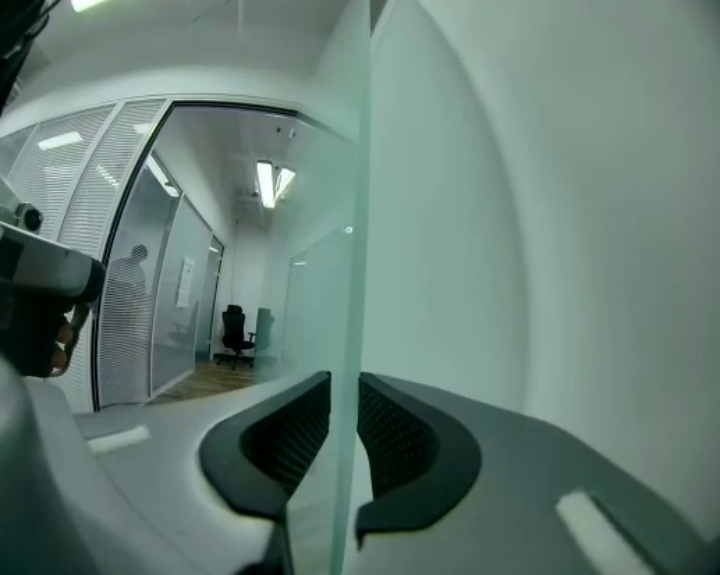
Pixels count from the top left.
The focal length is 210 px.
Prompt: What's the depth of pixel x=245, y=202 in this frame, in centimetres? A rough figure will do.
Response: 317 centimetres or so.

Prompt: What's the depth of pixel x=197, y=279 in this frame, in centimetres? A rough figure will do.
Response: 217 centimetres or so.

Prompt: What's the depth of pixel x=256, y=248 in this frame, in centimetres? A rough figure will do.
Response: 348 centimetres or so.

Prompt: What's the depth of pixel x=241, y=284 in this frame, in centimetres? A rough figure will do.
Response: 333 centimetres or so.

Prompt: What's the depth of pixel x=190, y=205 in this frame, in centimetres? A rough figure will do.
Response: 169 centimetres or so.

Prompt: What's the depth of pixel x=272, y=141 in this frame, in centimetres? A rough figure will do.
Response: 217 centimetres or so.

